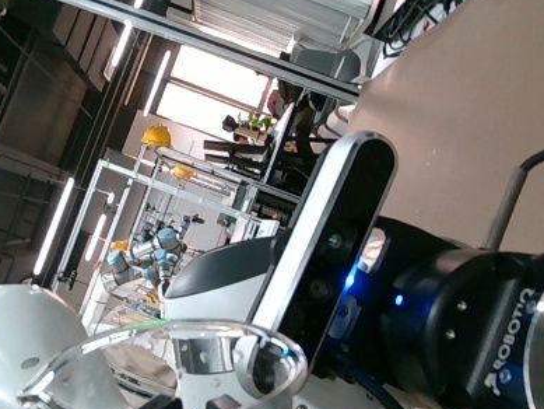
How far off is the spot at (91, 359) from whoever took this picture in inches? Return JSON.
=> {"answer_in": 5.2}
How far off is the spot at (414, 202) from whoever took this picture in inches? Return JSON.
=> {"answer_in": 30.5}
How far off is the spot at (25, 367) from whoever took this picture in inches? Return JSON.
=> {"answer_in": 16.4}
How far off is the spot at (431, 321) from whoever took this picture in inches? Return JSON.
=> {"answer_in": 8.3}
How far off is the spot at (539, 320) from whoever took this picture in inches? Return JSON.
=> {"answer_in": 6.5}
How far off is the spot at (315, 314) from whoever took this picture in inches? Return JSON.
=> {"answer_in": 8.5}
